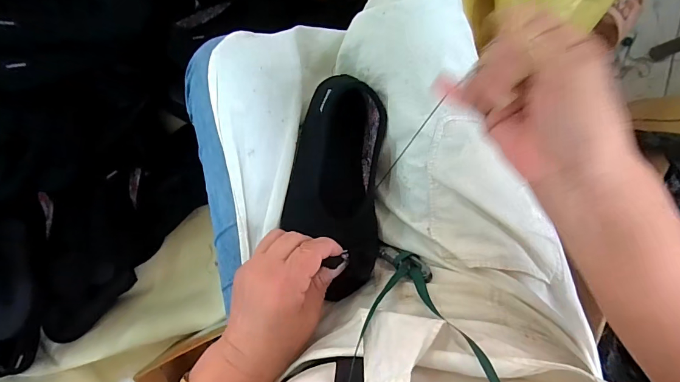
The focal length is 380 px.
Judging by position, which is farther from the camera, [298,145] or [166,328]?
[166,328]

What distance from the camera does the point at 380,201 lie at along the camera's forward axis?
0.41 metres

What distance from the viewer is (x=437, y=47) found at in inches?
13.82

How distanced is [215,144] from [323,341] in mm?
215

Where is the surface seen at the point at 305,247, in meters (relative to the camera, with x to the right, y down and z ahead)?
(-0.029, 0.047, 0.316)

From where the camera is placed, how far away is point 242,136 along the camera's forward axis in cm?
37.7

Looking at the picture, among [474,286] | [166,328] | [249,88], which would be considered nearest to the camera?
[474,286]

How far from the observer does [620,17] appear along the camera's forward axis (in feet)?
2.33

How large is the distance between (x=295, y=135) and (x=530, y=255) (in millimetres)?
261

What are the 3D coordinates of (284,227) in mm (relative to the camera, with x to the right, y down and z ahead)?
(-55, 36, 381)

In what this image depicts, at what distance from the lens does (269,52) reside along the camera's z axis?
15.57 inches

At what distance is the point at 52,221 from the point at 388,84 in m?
0.69

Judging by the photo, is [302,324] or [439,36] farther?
[439,36]

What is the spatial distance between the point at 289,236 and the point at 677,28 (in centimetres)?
93.3

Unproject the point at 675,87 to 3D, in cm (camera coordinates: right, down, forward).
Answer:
(67.5, -20.7, 76.4)

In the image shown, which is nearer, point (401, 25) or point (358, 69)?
point (401, 25)

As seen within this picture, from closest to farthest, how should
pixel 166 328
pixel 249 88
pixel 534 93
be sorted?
pixel 534 93
pixel 249 88
pixel 166 328

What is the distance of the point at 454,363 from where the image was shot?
0.24 metres

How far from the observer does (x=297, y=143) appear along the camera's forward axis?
1.297 feet

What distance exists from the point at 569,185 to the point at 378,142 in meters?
0.19

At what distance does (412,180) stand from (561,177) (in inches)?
6.10

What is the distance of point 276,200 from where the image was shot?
1.251 ft

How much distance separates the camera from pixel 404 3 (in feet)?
1.17
